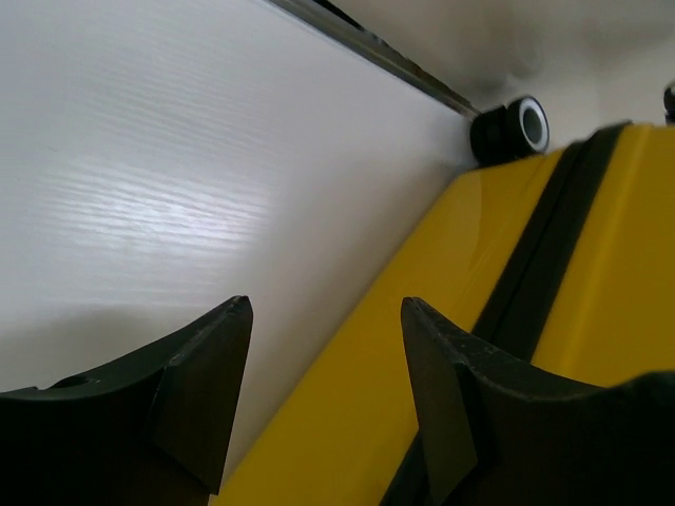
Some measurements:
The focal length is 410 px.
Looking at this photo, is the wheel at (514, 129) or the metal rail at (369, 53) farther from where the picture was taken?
wheel
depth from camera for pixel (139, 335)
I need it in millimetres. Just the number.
187
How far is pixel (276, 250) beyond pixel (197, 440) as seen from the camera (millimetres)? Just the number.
143
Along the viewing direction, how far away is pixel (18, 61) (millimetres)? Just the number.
155
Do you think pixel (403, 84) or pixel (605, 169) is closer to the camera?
pixel (605, 169)
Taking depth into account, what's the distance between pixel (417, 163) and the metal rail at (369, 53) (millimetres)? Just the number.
89
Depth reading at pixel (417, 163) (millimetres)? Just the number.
327
